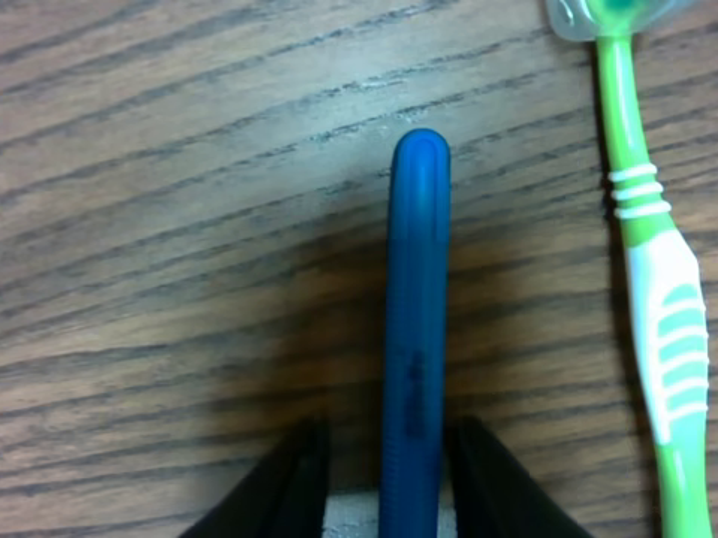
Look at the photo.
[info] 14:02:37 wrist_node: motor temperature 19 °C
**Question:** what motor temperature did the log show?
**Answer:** the log showed a motor temperature of 19 °c.

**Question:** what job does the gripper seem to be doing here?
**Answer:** it seems to be picking up or placing a long blue stick-like object.

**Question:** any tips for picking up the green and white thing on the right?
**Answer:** grip it around the ridged middle part

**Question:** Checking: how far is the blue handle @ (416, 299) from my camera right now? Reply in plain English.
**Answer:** The blue handle @ (416, 299) appears at a camera distance of 3.3 in.

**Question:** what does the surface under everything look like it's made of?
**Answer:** it looks like wood, or something with a wood grain finish.

